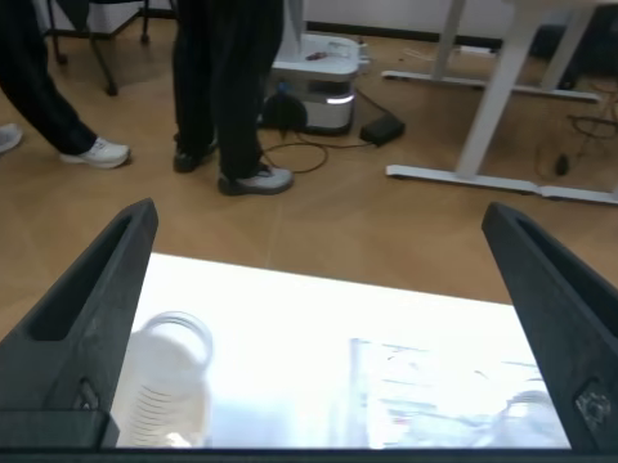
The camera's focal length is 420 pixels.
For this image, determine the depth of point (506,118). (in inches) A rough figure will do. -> about 83in
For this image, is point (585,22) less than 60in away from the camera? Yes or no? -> no
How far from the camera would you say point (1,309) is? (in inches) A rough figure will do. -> about 43in
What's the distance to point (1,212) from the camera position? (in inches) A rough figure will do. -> about 54in
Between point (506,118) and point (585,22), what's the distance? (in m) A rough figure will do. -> about 0.61m
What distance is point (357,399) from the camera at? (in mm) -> about 264mm
